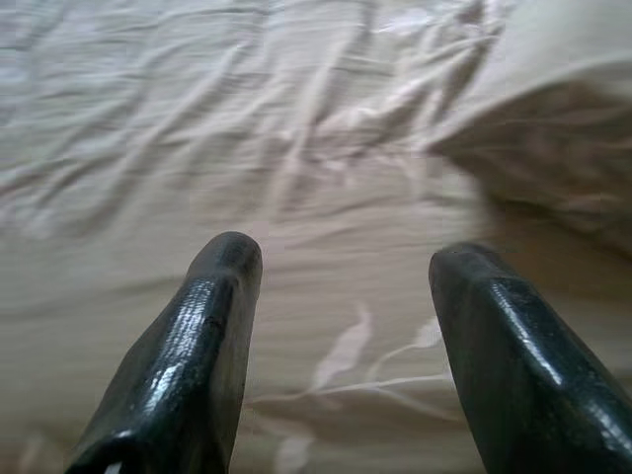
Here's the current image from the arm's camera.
(1) Distance between the wrinkled sheet at <297, 148> and the spot at <211, 327> please
Answer in metres. Answer in JSON.
Solution: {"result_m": 0.334}
(2) Distance between the spot at <297, 439> and the spot at <226, 246> please
Answer in metres. Answer in JSON.
Solution: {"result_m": 0.224}
(3) Distance between the spot at <564, 130> and the spot at <327, 32> please
Answer in metres. Answer in JSON.
Solution: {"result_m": 0.323}
(4) Distance between the spot at <313, 171> and the spot at <89, 68> please
Answer in metres. Answer in JSON.
Solution: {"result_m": 0.318}
